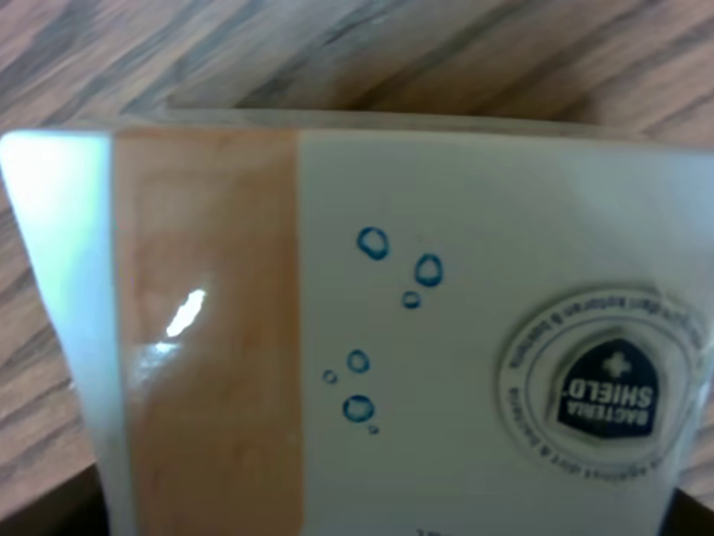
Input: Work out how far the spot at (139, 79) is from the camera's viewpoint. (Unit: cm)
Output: 7.9 centimeters, roughly.
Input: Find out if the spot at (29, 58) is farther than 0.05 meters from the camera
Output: Yes
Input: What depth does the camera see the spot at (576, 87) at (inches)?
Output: Roughly 3.0 inches.
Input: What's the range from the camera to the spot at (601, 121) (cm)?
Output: That's 7.9 centimeters.
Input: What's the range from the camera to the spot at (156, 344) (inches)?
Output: The spot at (156, 344) sits about 2.1 inches away.
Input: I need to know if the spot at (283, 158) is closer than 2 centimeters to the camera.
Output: No
